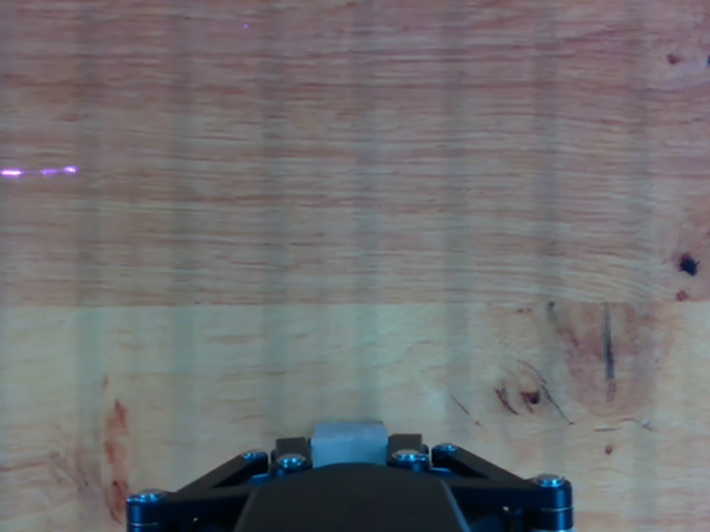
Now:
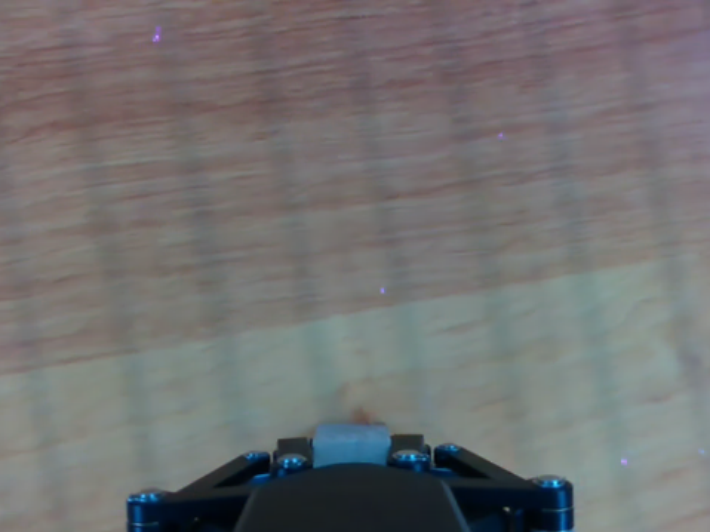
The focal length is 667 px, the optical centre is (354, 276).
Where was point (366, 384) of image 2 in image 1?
[135, 380]
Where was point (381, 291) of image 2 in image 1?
[166, 290]
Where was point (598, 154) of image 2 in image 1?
[403, 191]
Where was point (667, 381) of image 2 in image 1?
[434, 426]
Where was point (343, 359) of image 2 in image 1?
[115, 351]
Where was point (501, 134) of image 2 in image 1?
[312, 155]
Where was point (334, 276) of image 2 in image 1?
[121, 268]
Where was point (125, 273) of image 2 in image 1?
out of view
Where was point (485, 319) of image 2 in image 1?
[264, 335]
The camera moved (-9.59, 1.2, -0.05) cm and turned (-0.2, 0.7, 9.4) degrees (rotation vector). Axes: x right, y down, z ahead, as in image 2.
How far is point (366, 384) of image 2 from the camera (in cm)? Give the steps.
Same point in image 1: (135, 380)
Lens distortion: small
Without the rotation = (135, 380) rotated by (0.2, -0.7, -9.4) degrees = (146, 413)
Parallax in x = 146 - 366 = -220 px
Pixels from centre = 146 - 354 = -208 px
Depth = (focal length × move right - pixels from centre × move ahead) / parallax = (667 × (-9.59) - (-208) × (-0.05)) / (-220) = (-6396.53 - 10.4) / (-220) = -6406.93 / (-220) = 29.1 cm
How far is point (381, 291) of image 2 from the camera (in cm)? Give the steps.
Same point in image 1: (166, 290)
Lens distortion: small
Without the rotation = (166, 290) rotated by (0.2, -0.7, -9.4) degrees = (162, 319)
Parallax in x = 162 - 381 = -219 px
Pixels from centre = 162 - 354 = -192 px
Depth = (focal length × move right - pixels from centre × move ahead) / parallax = (667 × (-9.59) - (-192) × (-0.05)) / (-219) = (-6396.53 - 9.6) / (-219) = -6406.13 / (-219) = 29.3 cm
